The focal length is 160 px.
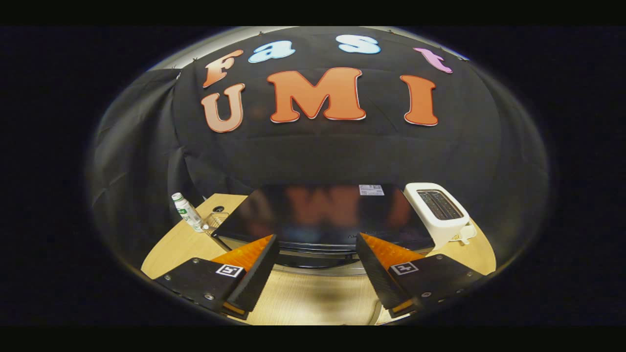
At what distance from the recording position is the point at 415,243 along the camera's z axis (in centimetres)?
19.2

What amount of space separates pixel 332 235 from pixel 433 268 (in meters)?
0.183

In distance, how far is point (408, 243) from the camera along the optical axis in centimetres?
19.5

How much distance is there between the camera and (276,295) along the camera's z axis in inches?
10.72

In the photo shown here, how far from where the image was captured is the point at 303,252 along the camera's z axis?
0.680 feet

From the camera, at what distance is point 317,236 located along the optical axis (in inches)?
9.16

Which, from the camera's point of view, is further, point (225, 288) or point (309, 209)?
point (309, 209)

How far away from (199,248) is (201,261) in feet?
1.757

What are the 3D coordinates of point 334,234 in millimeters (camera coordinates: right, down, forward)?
(27, 93, 234)

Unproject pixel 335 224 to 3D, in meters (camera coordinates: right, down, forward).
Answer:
(0.030, 0.081, 0.259)

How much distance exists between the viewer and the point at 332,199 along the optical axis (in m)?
0.339

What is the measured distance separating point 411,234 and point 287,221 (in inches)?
8.38

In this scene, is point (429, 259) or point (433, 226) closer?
point (429, 259)

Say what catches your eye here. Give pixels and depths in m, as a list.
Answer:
- toaster oven (320, 212): 0.293 m
- white two-slot toaster (439, 211): 0.310 m
- small white bottle (187, 211): 0.418 m

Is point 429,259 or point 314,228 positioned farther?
point 314,228

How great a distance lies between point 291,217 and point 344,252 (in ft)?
0.404

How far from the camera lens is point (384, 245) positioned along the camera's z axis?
11.3 centimetres

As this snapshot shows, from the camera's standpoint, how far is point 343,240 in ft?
0.723
